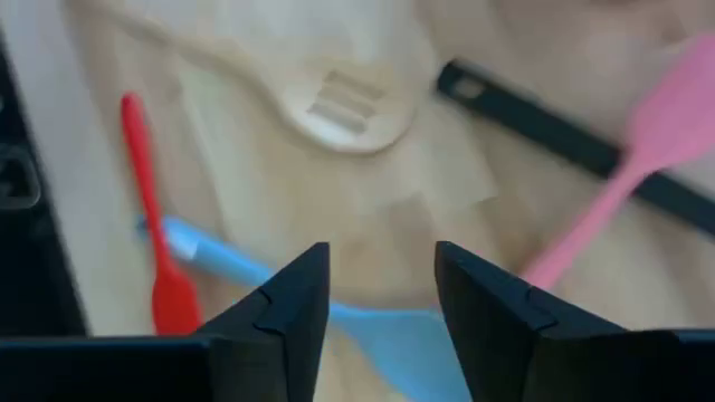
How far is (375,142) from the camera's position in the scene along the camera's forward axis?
0.242 m

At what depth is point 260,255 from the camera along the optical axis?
0.254 m

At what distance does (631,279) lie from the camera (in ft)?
0.690

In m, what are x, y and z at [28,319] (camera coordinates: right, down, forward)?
(-0.260, 0.095, 0.286)

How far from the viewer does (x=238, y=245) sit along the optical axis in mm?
258

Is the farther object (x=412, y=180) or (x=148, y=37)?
(x=148, y=37)

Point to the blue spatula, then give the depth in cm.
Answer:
(241, 268), 24.5 cm

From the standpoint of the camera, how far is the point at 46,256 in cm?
28.6

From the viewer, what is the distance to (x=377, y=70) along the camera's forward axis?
9.59 inches

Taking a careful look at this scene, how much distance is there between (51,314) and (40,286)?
0.024m

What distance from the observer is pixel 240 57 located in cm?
26.3

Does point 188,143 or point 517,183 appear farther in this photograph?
point 188,143

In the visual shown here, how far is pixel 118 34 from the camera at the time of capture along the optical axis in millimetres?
284

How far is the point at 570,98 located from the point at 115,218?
1.083ft

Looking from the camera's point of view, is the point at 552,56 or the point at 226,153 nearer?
the point at 552,56

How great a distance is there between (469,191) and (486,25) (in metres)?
0.107

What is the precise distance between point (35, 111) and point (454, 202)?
0.341m

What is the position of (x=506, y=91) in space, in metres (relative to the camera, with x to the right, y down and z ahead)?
(0.092, -0.067, 0.221)
